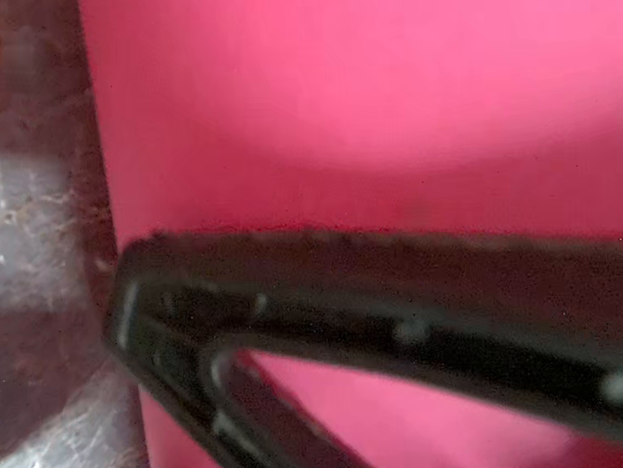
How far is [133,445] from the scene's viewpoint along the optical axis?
0.12m

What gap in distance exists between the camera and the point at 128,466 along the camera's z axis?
0.12 m

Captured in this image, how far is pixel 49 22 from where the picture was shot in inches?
3.18

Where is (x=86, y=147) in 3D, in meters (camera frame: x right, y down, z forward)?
(-0.039, -0.014, 0.093)

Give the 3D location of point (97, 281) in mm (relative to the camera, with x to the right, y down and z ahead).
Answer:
(-41, 9, 103)

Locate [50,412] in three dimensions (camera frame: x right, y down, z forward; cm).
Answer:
(-4.9, 3.3, 10.0)

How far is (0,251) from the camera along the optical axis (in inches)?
3.25

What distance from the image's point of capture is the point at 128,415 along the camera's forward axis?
0.394ft

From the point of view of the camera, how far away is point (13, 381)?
0.09 m

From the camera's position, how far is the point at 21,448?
0.316 feet

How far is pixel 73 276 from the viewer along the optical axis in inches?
3.84

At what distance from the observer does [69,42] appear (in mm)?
85
